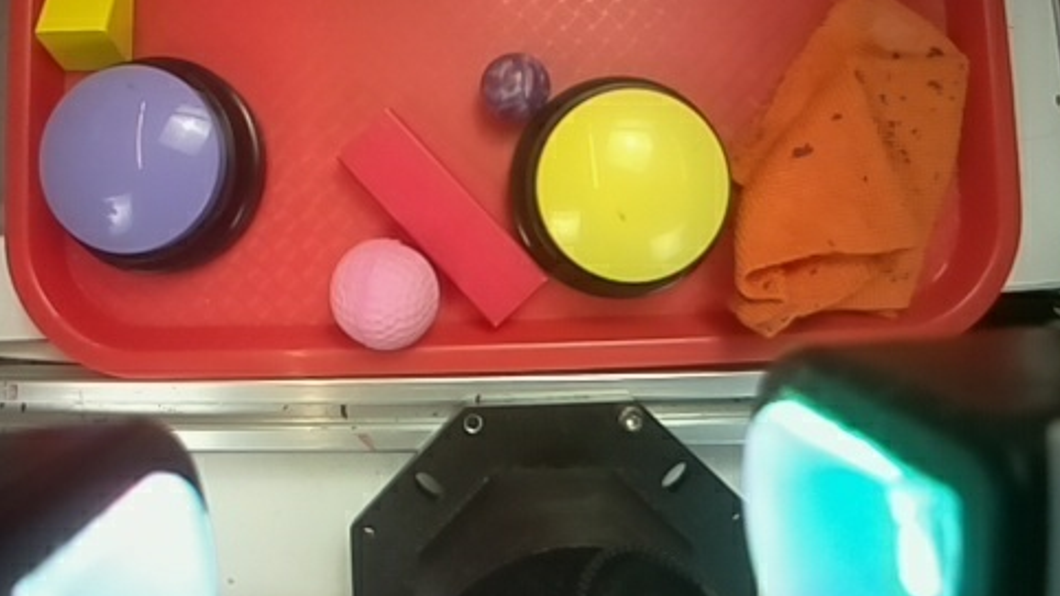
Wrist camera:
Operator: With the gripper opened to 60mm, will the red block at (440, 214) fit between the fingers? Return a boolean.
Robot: true
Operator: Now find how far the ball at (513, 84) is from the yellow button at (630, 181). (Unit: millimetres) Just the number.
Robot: 59
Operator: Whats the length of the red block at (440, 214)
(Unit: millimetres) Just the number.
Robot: 90
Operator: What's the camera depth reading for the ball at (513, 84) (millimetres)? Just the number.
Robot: 278
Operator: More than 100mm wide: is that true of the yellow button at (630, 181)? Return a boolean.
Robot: false
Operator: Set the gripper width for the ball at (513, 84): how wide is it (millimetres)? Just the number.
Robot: 28
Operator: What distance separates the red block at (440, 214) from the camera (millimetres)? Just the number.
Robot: 281
